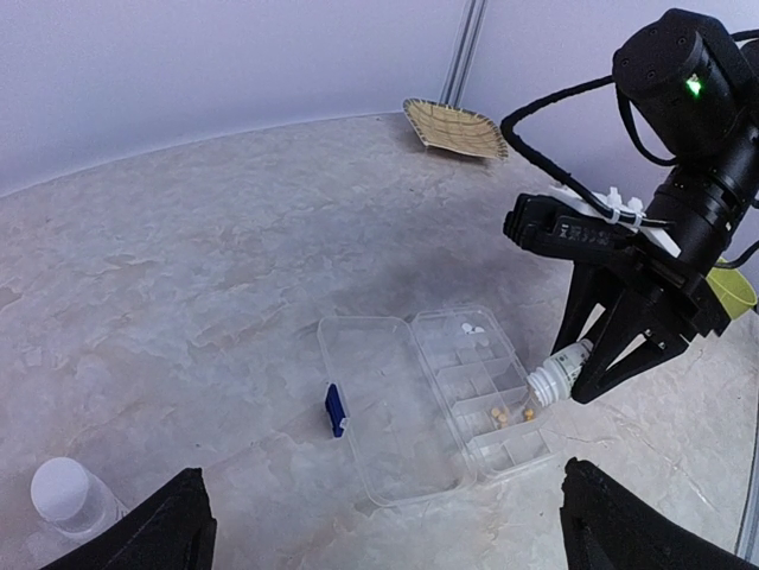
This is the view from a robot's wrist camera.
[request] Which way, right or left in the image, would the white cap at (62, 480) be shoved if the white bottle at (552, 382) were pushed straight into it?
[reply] left
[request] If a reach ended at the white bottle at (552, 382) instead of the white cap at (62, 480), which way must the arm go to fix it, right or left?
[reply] left
